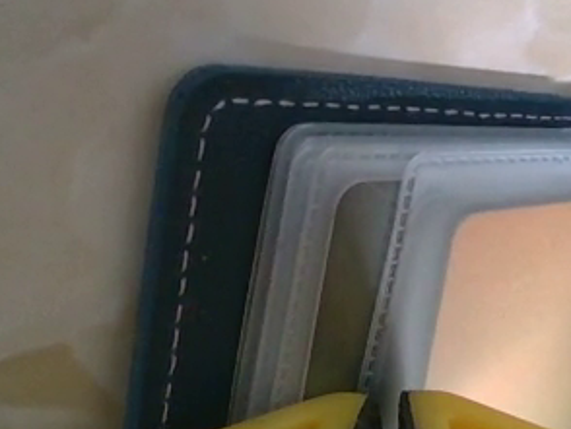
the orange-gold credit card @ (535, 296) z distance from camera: 4.1 inches
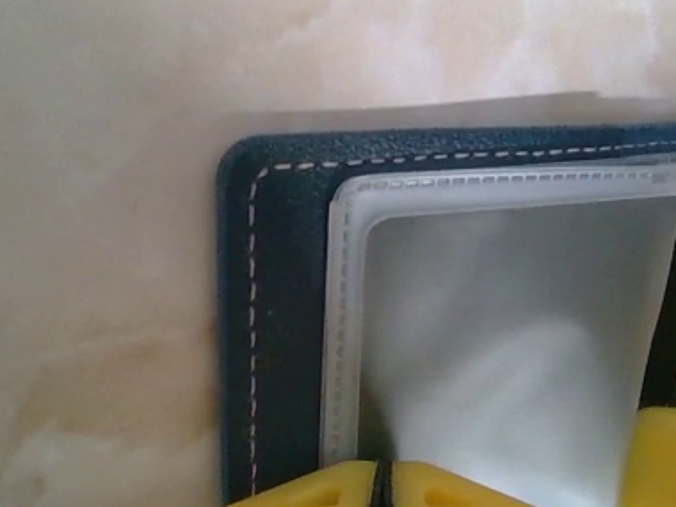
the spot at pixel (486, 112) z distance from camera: 3.6 inches
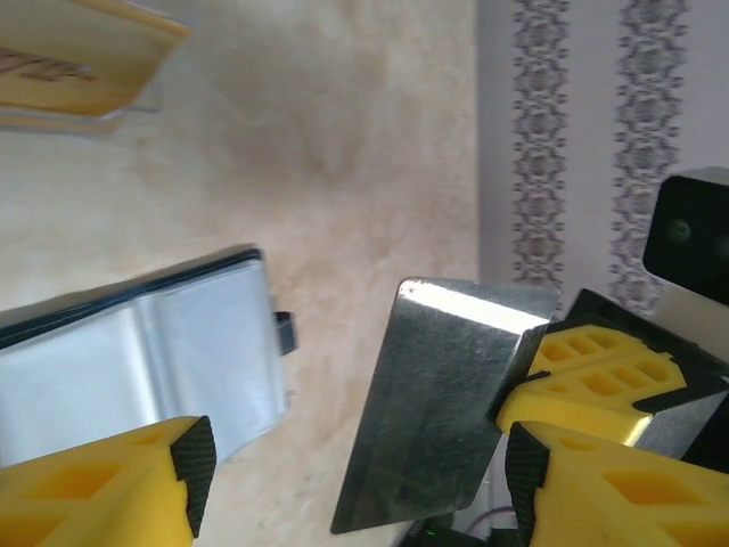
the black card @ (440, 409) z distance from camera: 5.0 inches
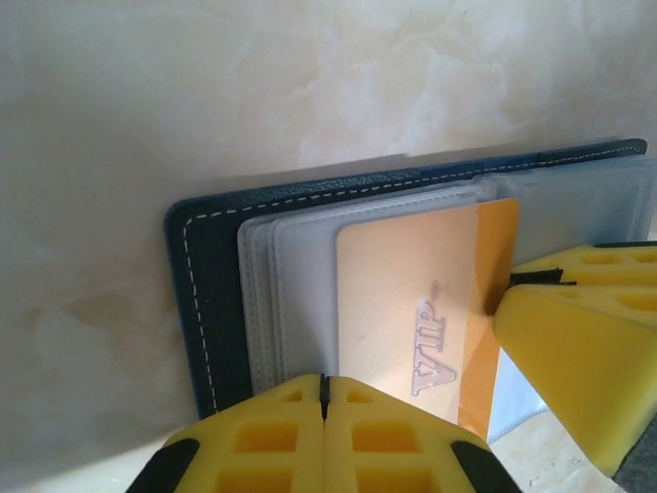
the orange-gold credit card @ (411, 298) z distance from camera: 3.9 inches
